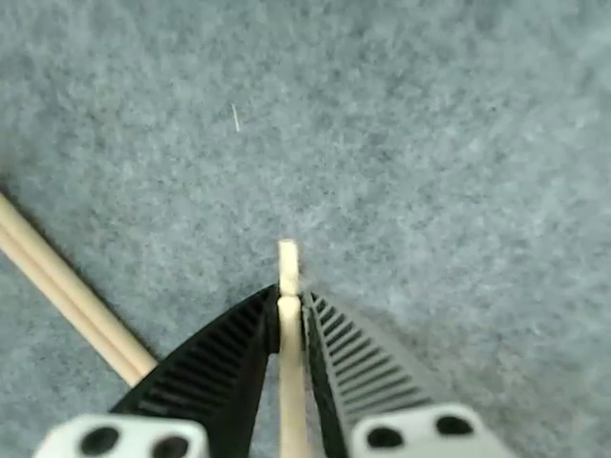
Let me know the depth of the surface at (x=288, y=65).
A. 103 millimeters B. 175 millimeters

A

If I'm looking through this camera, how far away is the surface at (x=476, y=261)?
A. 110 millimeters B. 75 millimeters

A

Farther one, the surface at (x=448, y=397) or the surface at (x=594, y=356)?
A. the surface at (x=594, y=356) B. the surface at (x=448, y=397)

A

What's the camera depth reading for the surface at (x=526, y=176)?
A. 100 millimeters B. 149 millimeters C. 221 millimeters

A

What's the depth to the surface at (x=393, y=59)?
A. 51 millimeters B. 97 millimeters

B

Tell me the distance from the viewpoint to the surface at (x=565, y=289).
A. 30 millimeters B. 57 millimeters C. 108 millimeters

C

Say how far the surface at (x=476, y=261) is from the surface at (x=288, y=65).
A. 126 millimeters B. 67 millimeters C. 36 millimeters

B

